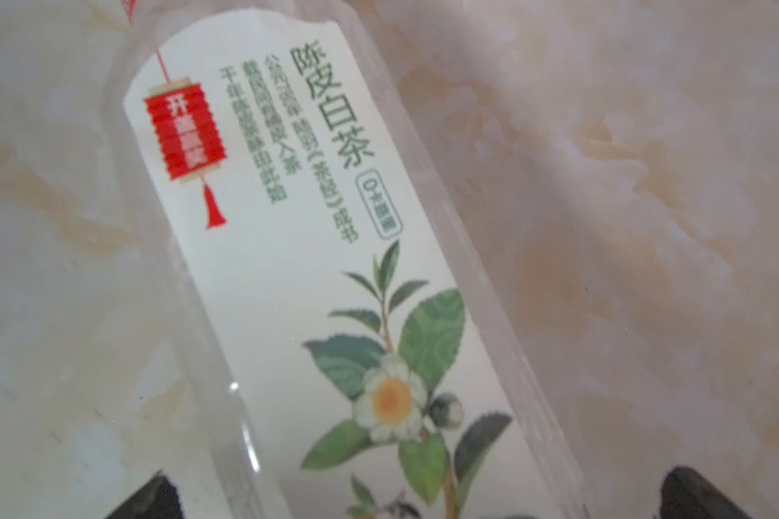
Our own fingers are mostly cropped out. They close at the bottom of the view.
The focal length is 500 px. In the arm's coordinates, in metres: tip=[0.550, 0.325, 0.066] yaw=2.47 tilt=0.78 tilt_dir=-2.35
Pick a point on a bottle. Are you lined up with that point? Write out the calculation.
Bottle: pixel (330, 293)
Going straight down, the gripper lands at: (413, 499)
Offset right in the picture ≈ -0.017 m
Offset up in the picture ≈ 0.034 m
Picture right, in the arm's axes = (cos(yaw), sin(yaw)) = (cos(2.47), sin(2.47)) = (-0.783, 0.622)
Picture up, in the arm's axes = (-sin(yaw), cos(yaw)) = (-0.622, -0.783)
Move = offset right × picture right + offset up × picture up = -0.017 × (-0.783, 0.622) + 0.034 × (-0.622, -0.783) = (-0.008, -0.037) m
Goal = tip + move = (0.550, 0.325) + (-0.008, -0.037) = (0.542, 0.288) m
Distance to move = √((-0.008)² + (-0.037)²) = 0.038 m
Lined up (within 0.02 m)? 0.038 ≥ 0.02, so no
